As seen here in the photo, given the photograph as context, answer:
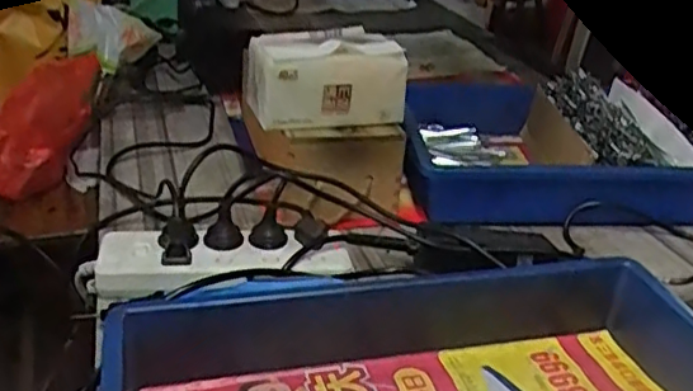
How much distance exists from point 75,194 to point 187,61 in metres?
0.249

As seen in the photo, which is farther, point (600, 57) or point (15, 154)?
point (600, 57)

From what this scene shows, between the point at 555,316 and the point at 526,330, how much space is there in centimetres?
2.7

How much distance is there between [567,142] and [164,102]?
1.665 ft

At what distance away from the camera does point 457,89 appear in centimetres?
107.2

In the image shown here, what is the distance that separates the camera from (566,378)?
56.5cm

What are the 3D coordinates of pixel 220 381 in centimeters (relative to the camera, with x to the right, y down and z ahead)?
(-9.4, 13.8, 54.3)

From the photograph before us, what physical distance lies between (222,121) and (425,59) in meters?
0.418

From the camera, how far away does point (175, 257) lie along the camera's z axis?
2.038 ft

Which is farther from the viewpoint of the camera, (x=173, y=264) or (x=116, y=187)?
(x=116, y=187)

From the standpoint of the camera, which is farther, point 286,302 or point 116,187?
point 116,187

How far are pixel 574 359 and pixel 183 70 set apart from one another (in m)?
0.673

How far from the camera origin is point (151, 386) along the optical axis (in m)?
0.525

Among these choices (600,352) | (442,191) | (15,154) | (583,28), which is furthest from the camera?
(583,28)

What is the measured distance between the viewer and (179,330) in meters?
0.511

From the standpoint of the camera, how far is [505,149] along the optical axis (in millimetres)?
916

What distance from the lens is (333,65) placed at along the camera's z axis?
0.699 m

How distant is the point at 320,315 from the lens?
54.6cm

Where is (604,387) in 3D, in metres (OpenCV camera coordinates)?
(0.196, 0.146, 0.555)

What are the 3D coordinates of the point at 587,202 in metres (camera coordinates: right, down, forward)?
(0.253, 0.007, 0.770)

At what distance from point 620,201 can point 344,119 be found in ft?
1.006

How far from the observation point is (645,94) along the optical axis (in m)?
0.882

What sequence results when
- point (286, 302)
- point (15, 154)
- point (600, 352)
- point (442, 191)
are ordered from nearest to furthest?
point (286, 302), point (600, 352), point (442, 191), point (15, 154)
